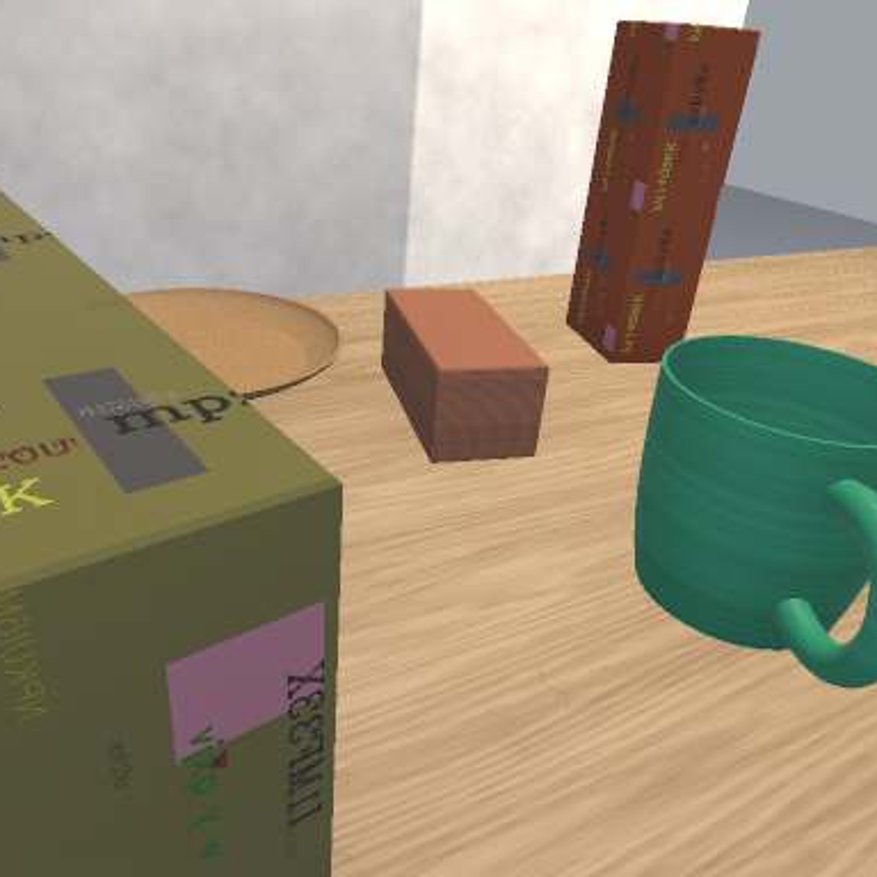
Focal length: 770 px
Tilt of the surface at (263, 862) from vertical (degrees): 0
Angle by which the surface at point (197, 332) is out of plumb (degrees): 90
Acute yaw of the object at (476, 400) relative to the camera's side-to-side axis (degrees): 75
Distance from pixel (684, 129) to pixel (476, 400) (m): 0.172
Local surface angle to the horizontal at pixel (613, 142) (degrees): 90
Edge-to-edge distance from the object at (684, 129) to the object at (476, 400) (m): 0.077
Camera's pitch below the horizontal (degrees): 28
